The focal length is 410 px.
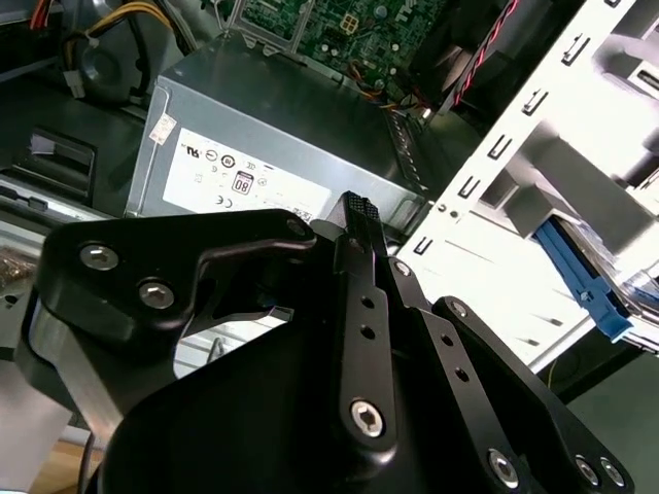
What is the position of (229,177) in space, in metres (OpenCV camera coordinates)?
(-0.050, -0.034, 0.204)

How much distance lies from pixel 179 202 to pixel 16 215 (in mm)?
83

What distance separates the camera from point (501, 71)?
0.571 feet

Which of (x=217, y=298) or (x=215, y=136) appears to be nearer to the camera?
(x=217, y=298)

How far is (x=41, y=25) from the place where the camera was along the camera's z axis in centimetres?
25.7

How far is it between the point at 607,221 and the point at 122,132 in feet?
1.15

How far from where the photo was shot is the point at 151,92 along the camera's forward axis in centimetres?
32.6

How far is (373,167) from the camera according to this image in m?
0.21

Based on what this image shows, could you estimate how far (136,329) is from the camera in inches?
2.60

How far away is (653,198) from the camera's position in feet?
1.20

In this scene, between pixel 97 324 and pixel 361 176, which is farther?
pixel 361 176

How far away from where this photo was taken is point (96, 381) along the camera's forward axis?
0.07 m

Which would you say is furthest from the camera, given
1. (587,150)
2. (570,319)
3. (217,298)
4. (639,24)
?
(570,319)

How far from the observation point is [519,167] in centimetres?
36.5

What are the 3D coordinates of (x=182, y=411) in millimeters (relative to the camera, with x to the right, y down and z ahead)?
(-22, 25, 61)

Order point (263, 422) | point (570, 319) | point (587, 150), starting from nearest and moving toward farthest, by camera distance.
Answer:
point (263, 422) < point (587, 150) < point (570, 319)

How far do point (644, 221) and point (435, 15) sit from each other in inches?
7.53

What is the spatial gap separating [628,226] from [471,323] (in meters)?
0.20

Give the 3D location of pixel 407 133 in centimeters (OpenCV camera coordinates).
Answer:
(5.7, -8.1, 29.5)

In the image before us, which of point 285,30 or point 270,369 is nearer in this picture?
point 270,369

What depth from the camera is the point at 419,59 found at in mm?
244

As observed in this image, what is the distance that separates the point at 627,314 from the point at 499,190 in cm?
13.1

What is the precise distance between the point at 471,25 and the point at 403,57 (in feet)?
0.36
